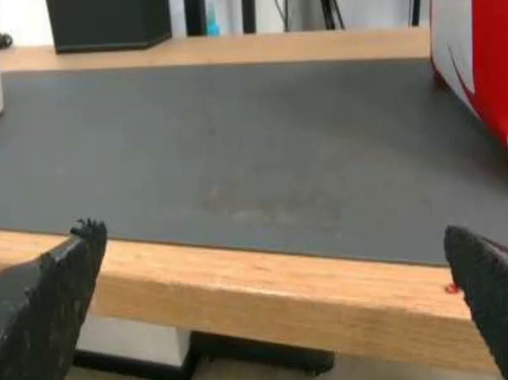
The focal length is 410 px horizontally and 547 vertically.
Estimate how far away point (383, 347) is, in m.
0.202
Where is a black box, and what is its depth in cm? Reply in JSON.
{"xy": [121, 12], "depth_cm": 74.0}
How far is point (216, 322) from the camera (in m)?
0.226
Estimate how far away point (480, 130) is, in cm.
33.4
